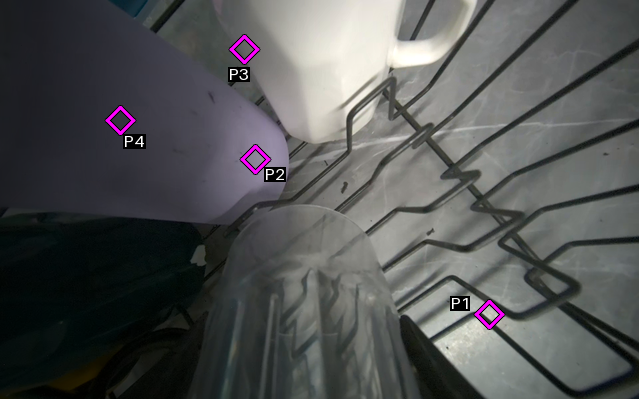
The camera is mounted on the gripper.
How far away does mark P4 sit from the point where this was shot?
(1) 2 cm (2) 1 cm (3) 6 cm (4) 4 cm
3
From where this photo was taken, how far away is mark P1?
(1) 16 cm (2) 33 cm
1
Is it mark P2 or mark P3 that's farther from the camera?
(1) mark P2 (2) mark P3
1
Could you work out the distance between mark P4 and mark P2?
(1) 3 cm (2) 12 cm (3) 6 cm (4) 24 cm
3
